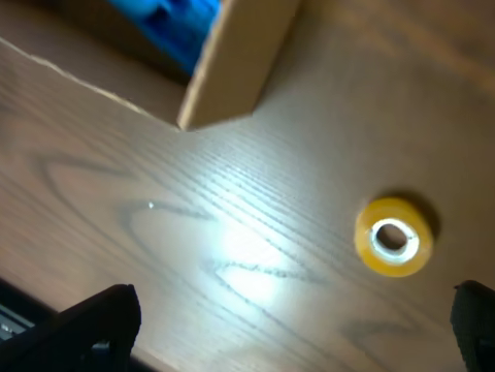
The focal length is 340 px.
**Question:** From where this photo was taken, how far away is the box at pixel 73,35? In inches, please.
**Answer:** From where the picture was taken, the box at pixel 73,35 is about 9.4 inches away.

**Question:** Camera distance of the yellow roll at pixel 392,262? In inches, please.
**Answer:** The camera sees the yellow roll at pixel 392,262 at a depth of 9.9 inches.

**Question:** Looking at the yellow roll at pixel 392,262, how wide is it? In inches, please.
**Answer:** Side to side, the width of the yellow roll at pixel 392,262 is about 2.2 inches.

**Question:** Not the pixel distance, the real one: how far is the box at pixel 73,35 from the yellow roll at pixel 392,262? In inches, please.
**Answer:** The Euclidean distance from the box at pixel 73,35 to the yellow roll at pixel 392,262 measures 11.3 inches.

